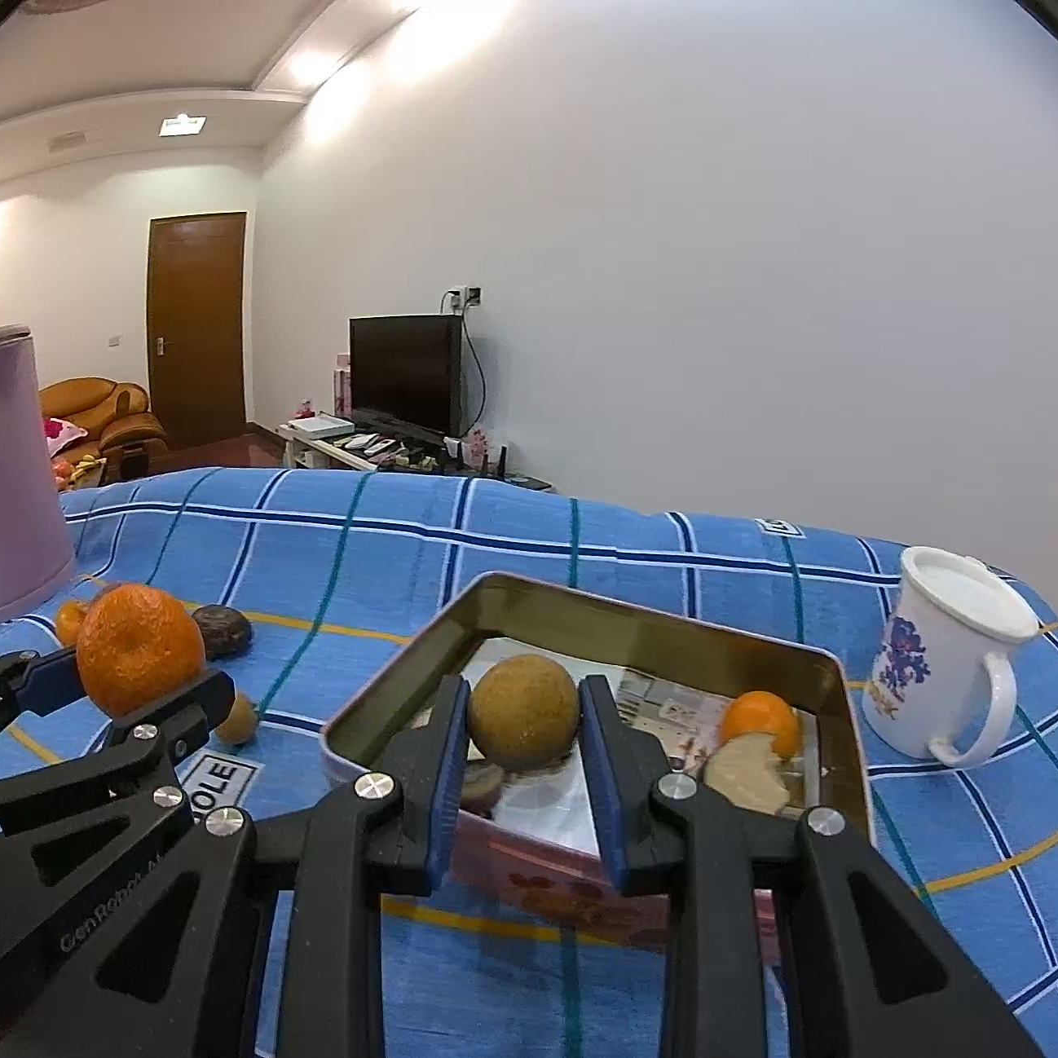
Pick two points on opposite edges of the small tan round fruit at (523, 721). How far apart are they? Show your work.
Actual size ≈ 2.6 cm
Endpoints: (513, 657), (532, 769)
Size in pixels = √((532 - 513)² + (769 - 657)²) = 114 px
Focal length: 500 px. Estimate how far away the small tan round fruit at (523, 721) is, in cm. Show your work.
Distance from the camera = focal length · actual size / size in pixels = 500 · 2.6 / 114 = 11.4 cm
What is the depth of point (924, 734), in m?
0.197
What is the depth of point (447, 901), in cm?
14.9
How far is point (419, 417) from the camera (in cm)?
185.5
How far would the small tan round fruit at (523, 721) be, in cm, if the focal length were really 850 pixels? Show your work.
Distance from the camera = focal length · actual size / size in pixels = 850 · 2.6 / 114 = 19.4 cm
